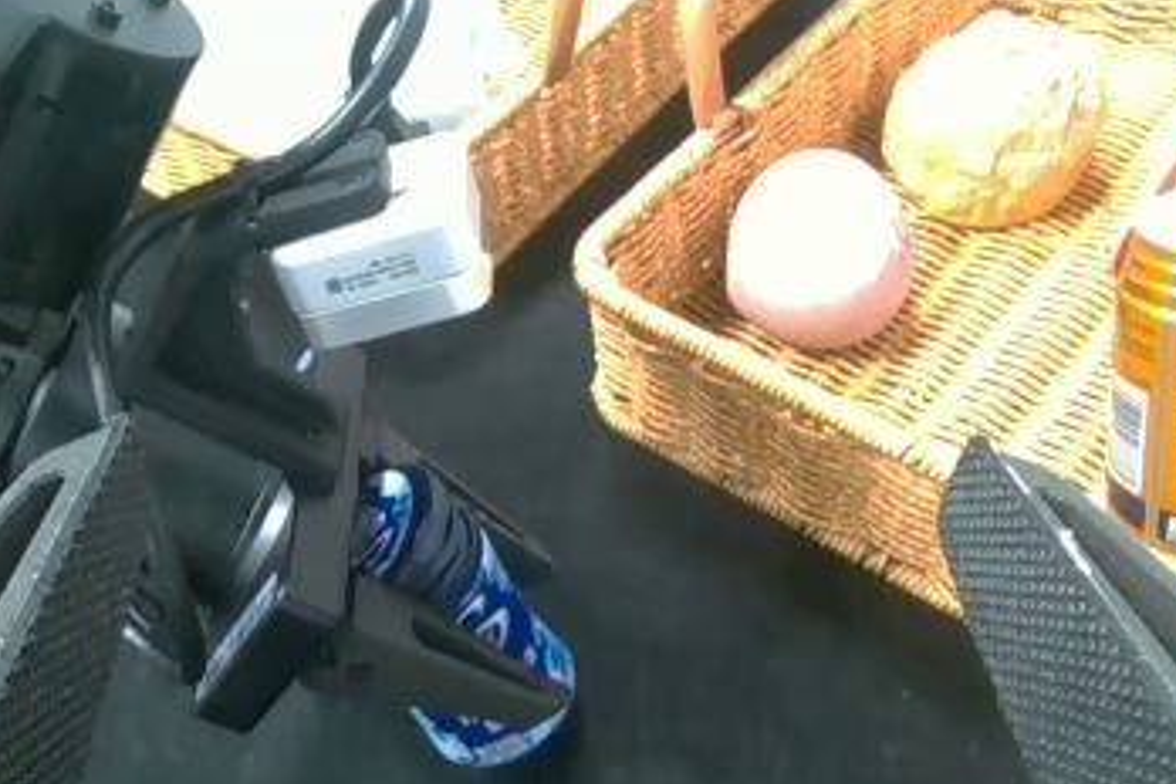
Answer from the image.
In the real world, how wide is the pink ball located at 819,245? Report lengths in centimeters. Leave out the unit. 6.0
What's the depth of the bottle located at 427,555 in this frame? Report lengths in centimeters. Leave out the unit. 28.5
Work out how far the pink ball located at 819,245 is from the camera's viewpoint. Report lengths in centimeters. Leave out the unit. 37.4
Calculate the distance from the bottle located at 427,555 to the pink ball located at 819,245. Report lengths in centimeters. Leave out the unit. 18.9
